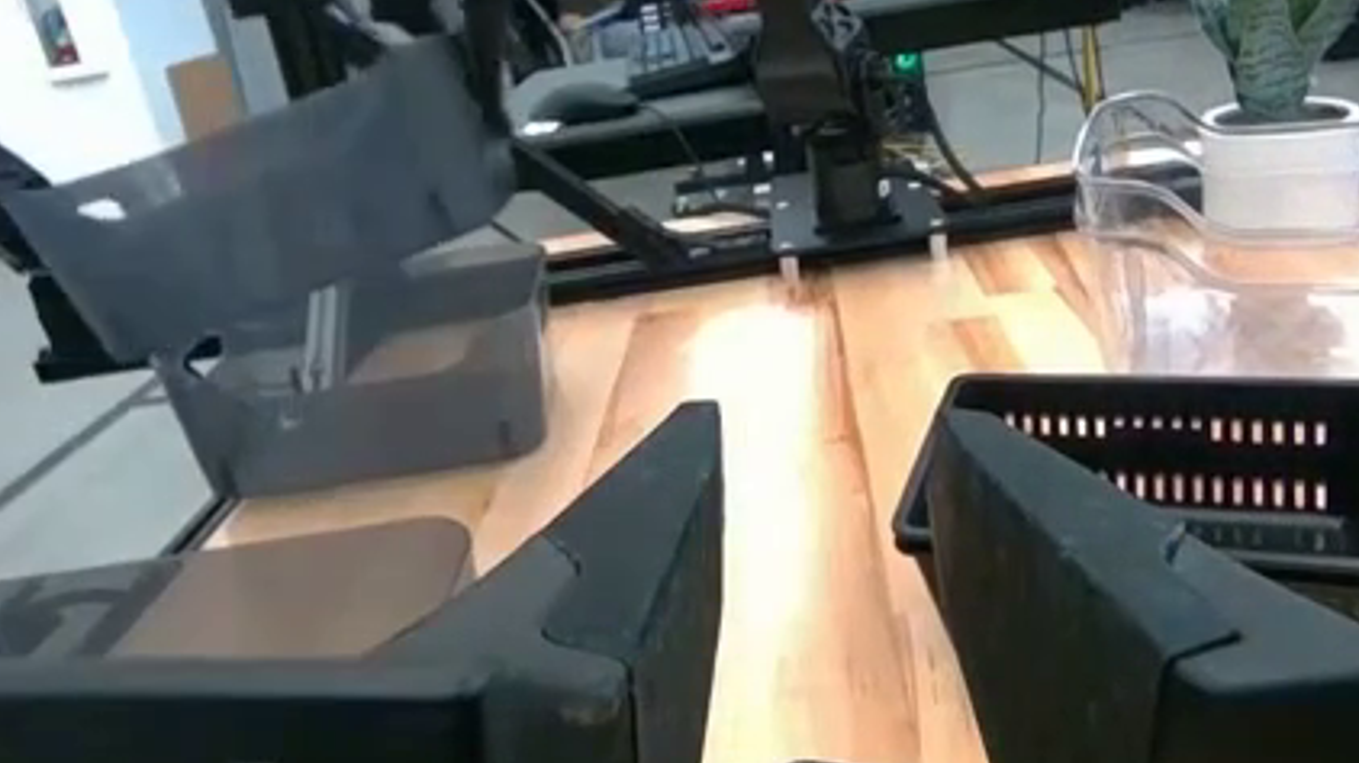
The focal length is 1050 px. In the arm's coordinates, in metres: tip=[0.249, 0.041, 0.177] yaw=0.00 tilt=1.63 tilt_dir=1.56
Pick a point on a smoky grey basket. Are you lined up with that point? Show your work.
Smoky grey basket: pixel (268, 226)
Where the gripper would land if lowered straight down: below the picture
Offset right in the picture ~ -0.231 m
Offset up in the picture ~ 0.349 m
Picture right, in the arm's axes = (cos(yaw), sin(yaw)) = (cos(0.00), sin(0.00)) = (1.000, 0.000)
Picture up, in the arm's axes = (-sin(yaw), cos(yaw)) = (0.000, 1.000)
Move = offset right * picture right + offset up * picture up = -0.231 * (1.000, 0.000) + 0.349 * (0.000, 1.000) = (-0.231, 0.349) m
Target = tip + move = (0.249, 0.041) + (-0.231, 0.349) = (0.018, 0.390) m
Length of the move = sqrt((-0.231)**2 + 0.349**2) = 0.419 m
Lined up (within 0.02 m)? 0.419 >= 0.02, so no
